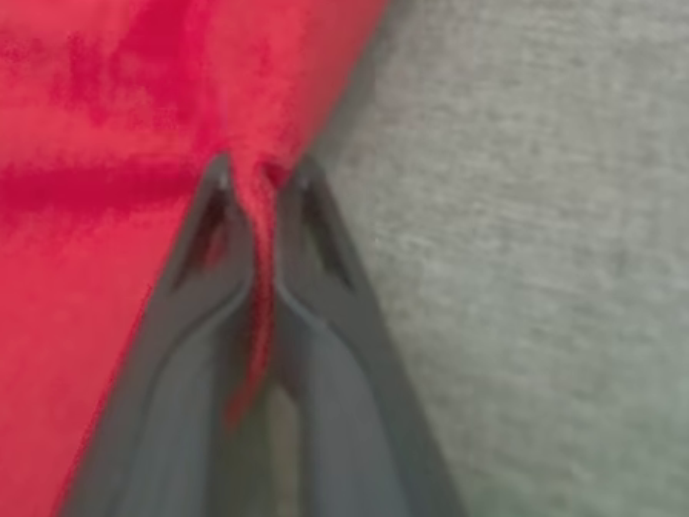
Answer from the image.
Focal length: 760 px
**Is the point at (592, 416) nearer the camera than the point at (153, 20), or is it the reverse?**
the point at (592, 416)

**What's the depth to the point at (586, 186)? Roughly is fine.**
approximately 93 mm

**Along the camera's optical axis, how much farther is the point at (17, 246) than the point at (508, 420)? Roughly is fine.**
approximately 20 mm

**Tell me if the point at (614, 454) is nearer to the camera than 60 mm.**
no

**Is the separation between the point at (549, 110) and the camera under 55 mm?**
no

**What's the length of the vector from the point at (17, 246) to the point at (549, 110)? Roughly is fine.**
approximately 76 mm

